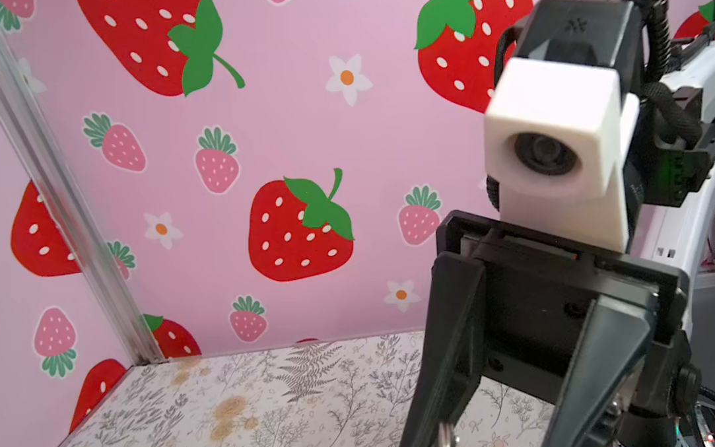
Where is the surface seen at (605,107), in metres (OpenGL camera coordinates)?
(0.060, 0.026, -0.098)

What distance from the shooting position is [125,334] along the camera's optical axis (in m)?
0.869

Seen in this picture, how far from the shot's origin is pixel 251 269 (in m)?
0.795

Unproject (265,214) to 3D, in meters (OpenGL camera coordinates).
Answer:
(-0.137, 0.011, -0.749)

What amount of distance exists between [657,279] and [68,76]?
2.620 ft

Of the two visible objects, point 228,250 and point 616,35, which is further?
point 228,250

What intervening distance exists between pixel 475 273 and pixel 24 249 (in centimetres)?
77.3

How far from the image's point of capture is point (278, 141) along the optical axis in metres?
0.697

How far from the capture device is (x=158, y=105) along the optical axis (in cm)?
71.7

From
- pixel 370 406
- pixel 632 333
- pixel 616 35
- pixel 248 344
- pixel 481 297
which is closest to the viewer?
pixel 616 35

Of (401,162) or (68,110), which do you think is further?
(68,110)

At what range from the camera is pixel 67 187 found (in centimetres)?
78.7

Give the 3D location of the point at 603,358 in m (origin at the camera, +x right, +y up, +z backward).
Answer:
(0.080, -0.042, -0.130)

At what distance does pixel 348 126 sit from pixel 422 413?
21.88 inches

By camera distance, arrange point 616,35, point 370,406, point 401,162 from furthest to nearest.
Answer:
point 401,162 → point 370,406 → point 616,35

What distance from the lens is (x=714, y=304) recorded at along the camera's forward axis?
1.795 feet

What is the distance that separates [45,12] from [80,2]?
0.175ft

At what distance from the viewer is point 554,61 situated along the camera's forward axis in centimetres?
10.8

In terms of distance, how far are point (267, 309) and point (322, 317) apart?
0.319ft

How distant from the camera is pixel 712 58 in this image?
34.9 centimetres

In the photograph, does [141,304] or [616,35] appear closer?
[616,35]

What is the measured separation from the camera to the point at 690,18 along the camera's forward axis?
517 millimetres

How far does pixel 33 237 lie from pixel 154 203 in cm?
16.3
